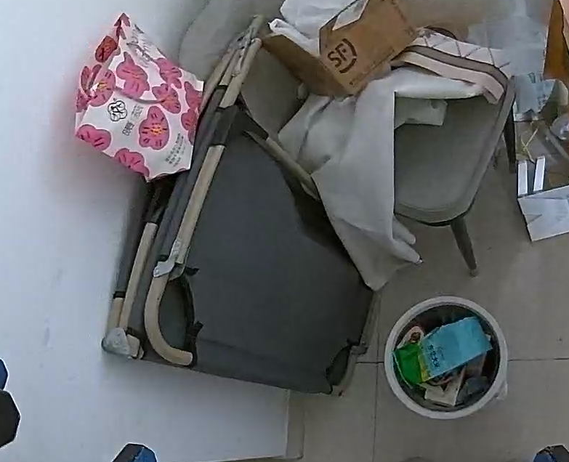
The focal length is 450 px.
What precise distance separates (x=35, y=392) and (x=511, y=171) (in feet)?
3.862

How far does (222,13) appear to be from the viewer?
2.514 ft

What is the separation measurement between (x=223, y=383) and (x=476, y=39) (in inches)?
35.51

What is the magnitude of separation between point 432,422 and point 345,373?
26.0cm

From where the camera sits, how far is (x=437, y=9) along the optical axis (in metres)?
0.842

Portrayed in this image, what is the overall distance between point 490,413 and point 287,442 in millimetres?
525

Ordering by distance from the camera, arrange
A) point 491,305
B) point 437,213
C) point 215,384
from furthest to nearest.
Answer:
point 491,305 > point 215,384 > point 437,213

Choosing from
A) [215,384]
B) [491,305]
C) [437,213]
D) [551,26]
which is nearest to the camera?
[551,26]

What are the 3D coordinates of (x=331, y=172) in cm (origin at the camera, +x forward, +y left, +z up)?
(80.8, -8.3, 10.7)

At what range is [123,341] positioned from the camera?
603 millimetres

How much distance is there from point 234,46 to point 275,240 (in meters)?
0.367

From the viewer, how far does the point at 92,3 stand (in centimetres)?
65.4

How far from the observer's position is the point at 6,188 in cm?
52.0

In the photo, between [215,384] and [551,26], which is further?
[215,384]

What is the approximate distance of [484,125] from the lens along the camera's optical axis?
76.5cm

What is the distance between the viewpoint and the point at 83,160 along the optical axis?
642mm

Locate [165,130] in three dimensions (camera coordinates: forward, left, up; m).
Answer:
(0.626, 0.173, 0.149)

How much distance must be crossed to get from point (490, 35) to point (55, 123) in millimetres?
842

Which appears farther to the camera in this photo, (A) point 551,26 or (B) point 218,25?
(B) point 218,25

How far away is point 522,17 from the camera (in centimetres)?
81.3

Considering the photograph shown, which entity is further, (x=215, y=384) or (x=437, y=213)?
(x=215, y=384)

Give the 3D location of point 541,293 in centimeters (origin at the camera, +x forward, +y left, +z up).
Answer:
(97.3, -63.0, -13.3)

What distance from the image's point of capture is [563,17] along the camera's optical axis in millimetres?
487
